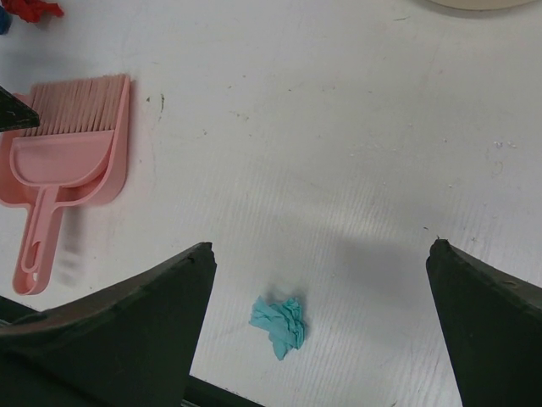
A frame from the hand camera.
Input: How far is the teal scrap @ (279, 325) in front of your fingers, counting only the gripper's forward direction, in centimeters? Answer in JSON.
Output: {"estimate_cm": 2.8}
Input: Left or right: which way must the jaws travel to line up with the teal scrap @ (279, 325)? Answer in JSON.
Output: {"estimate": "left"}
